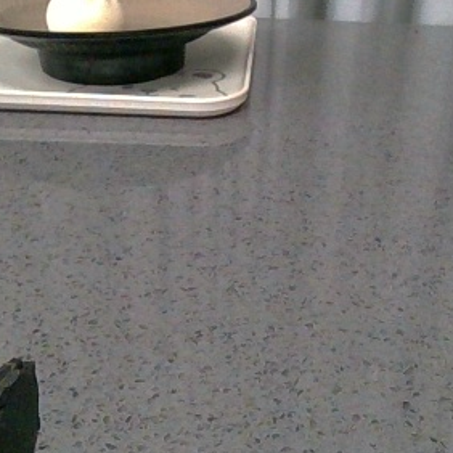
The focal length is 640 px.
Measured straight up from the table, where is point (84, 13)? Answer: 5.0 cm
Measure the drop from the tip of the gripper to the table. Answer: 7.6 cm
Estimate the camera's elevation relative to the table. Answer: 14.6 cm
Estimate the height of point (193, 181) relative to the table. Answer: 0.0 cm
